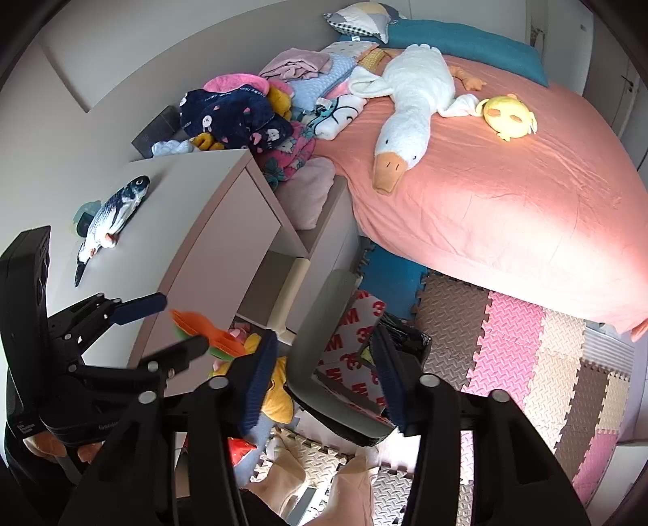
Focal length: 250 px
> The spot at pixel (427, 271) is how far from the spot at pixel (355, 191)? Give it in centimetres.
46.6
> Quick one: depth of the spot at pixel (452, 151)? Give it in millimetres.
587
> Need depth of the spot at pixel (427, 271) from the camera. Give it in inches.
37.2
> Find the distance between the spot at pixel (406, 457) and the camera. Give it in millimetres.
675
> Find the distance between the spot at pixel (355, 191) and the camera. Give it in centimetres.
70.2
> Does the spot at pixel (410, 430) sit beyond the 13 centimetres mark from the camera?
No.
